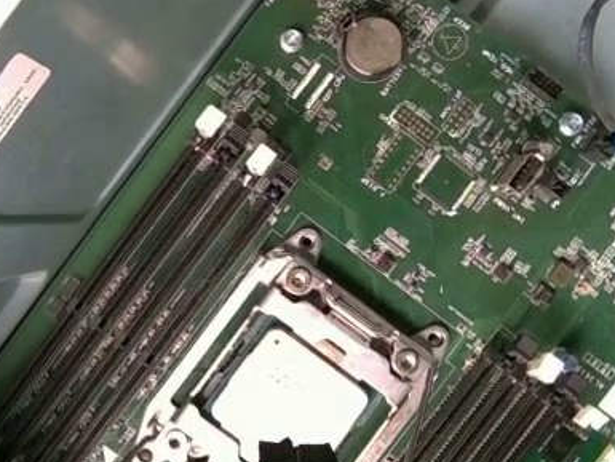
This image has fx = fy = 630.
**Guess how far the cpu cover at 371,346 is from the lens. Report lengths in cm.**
21.7 cm.

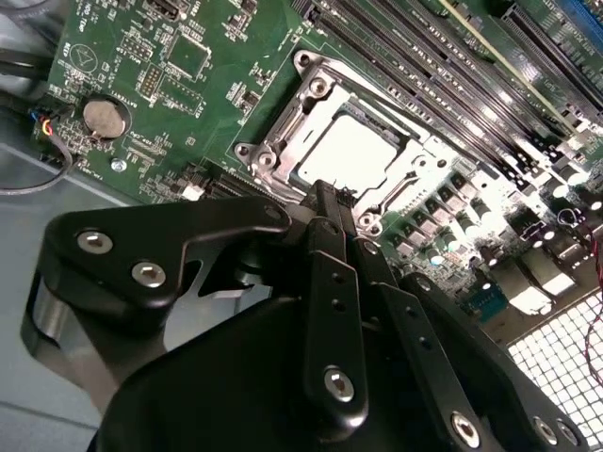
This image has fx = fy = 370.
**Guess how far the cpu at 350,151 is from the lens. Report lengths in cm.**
19.4 cm.

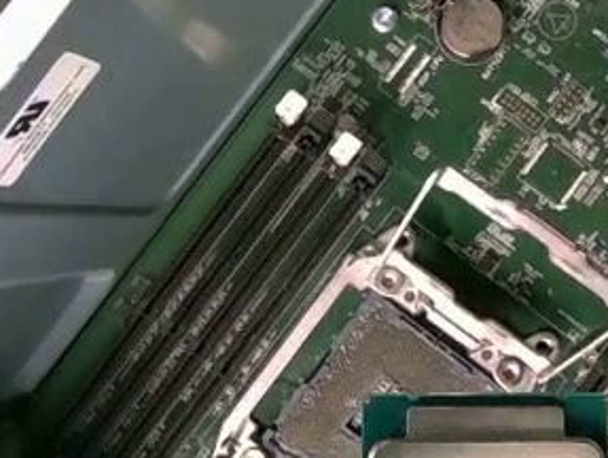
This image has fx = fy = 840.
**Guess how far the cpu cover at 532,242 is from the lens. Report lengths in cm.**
25.7 cm.

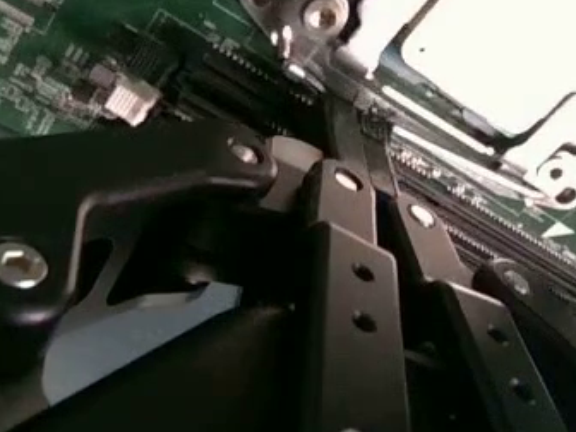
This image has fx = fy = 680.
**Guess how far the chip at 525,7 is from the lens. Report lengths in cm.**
13.4 cm.

